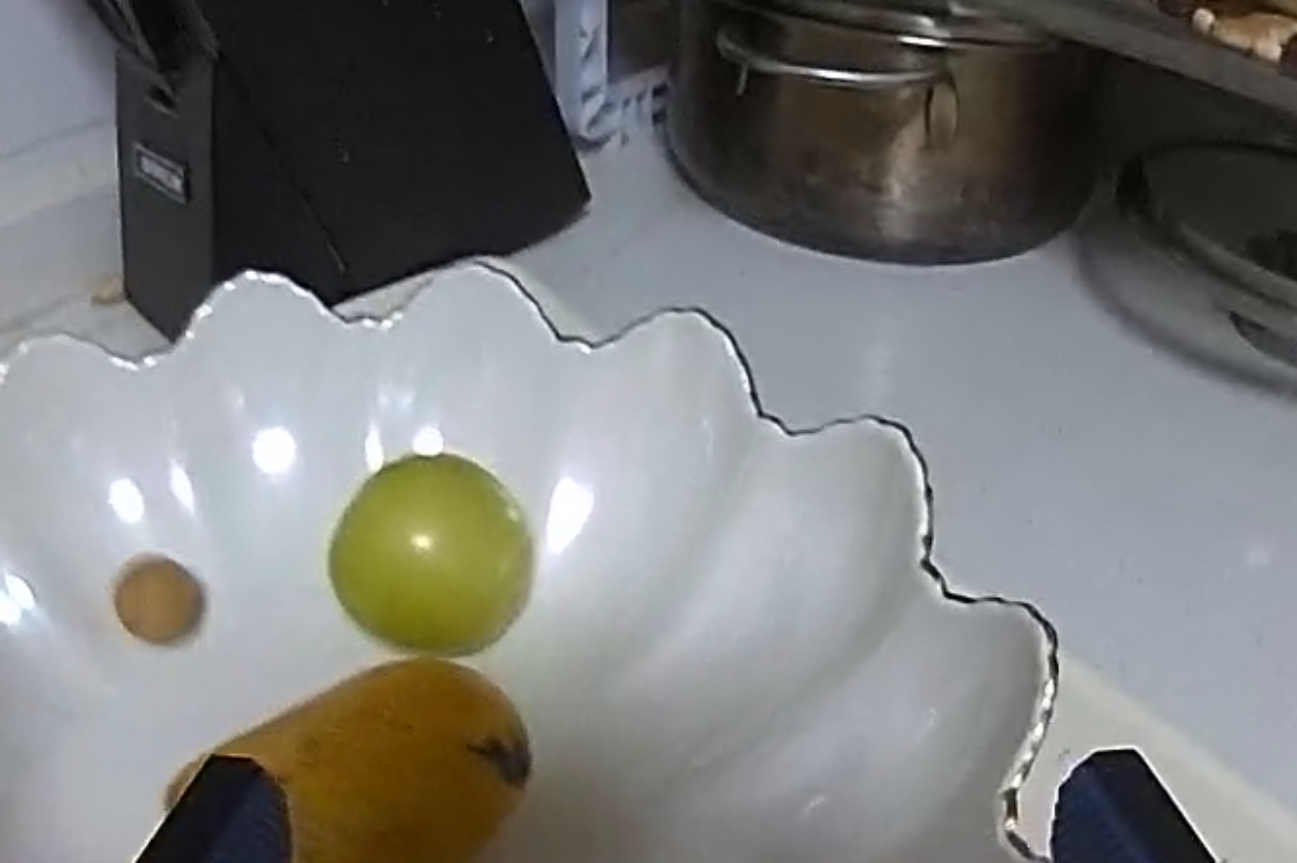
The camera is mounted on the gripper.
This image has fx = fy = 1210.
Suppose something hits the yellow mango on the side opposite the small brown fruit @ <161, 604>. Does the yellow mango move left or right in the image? Left.
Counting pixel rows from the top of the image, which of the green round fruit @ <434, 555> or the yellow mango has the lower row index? The green round fruit.
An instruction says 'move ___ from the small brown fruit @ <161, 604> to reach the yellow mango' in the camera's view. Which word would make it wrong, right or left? Left.
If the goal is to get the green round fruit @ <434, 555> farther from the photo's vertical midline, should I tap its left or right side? Right.
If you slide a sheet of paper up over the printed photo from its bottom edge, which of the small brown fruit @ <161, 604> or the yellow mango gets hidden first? The yellow mango.
